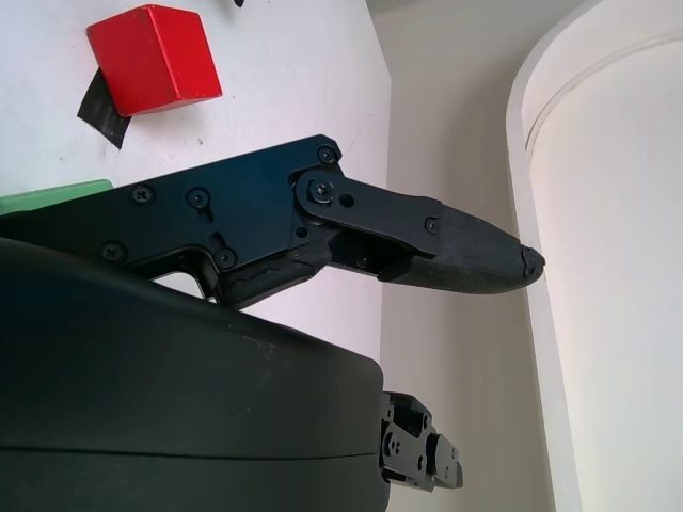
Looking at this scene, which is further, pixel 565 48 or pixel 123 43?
pixel 565 48

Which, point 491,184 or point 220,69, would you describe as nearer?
point 220,69

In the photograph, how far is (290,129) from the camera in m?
0.473

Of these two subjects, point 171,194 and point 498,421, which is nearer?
point 171,194

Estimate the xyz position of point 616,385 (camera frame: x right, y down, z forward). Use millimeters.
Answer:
(404, 195, 632)

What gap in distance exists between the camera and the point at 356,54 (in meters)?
0.773

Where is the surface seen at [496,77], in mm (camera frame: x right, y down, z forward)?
(333, -409, 947)

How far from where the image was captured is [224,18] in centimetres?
36.7

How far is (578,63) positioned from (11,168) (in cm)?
106.8

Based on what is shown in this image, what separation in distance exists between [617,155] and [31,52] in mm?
926

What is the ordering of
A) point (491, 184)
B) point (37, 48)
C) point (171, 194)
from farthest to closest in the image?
point (491, 184), point (37, 48), point (171, 194)

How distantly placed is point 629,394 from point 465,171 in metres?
0.481

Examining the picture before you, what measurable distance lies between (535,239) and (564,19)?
552mm

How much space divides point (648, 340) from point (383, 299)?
1.387 feet

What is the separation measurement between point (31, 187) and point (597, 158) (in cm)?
91.9

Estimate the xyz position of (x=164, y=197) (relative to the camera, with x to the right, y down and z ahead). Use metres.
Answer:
(-0.034, -0.011, 0.077)

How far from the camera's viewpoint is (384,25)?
1.151 meters

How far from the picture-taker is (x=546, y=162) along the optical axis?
2.828 ft

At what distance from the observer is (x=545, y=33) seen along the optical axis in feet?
3.171

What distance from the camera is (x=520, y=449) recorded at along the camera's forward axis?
1.926ft

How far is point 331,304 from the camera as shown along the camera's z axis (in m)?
0.539

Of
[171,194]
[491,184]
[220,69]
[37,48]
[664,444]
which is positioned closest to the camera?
[171,194]

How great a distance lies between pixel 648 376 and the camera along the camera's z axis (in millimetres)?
624
